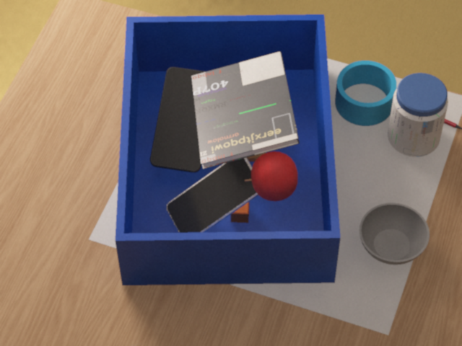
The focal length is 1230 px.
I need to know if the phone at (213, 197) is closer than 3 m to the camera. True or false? true
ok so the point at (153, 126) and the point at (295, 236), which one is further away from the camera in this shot the point at (153, 126)
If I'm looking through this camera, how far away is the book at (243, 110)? around 1.75 m
